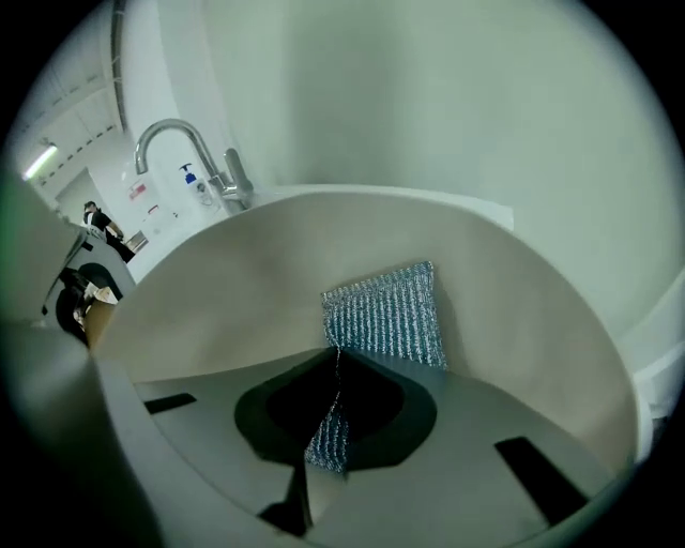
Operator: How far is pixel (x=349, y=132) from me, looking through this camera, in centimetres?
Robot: About 28 centimetres.
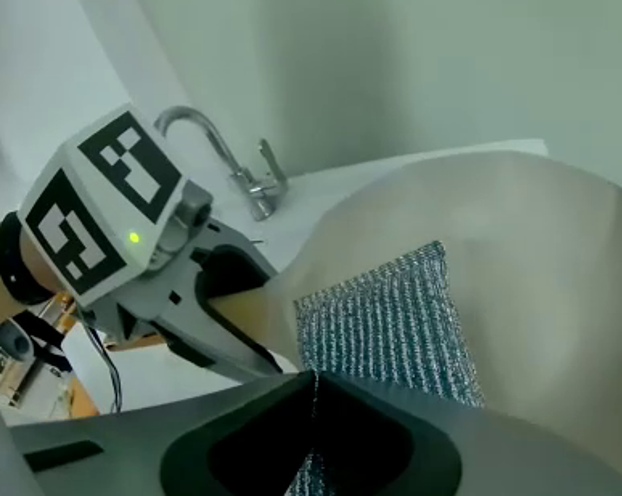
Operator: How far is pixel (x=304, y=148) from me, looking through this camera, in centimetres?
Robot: About 58 centimetres.
